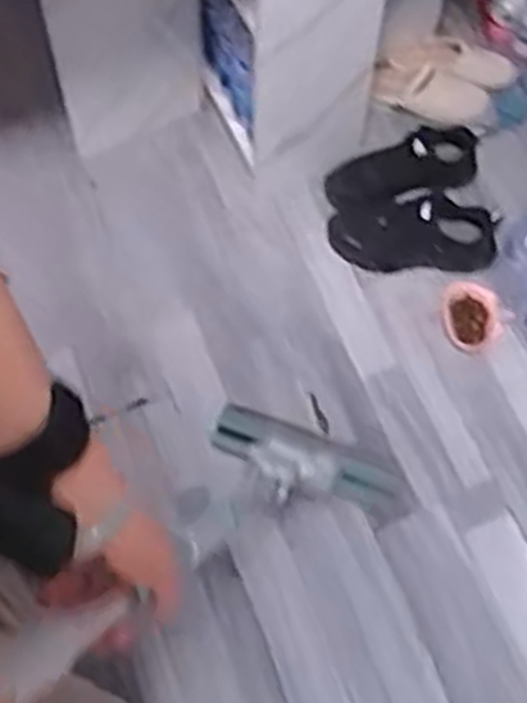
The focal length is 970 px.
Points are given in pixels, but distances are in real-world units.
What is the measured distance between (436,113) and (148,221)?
21.04 inches

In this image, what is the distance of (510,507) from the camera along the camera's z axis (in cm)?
139.3

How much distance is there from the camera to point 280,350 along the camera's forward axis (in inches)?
59.01

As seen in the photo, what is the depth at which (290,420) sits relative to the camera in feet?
4.758

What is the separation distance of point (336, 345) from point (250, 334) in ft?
0.438

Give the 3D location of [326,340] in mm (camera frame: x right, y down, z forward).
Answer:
(97, -20, 1502)

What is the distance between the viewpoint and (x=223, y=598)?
1.349 m

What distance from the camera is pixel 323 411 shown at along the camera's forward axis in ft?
4.780

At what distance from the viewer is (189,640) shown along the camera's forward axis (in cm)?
132.4

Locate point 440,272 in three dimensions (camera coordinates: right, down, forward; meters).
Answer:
(0.281, -0.127, 1.528)

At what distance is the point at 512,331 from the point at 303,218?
37.9 centimetres

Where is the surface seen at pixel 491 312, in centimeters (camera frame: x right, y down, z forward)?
(35.1, -6.3, 148.9)

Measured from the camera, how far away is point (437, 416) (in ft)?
4.754

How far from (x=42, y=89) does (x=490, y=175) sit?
0.811m

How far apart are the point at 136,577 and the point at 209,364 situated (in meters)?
0.898

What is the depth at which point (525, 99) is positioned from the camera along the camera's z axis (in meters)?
1.653

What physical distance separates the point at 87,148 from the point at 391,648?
0.935m

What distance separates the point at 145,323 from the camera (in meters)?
1.518
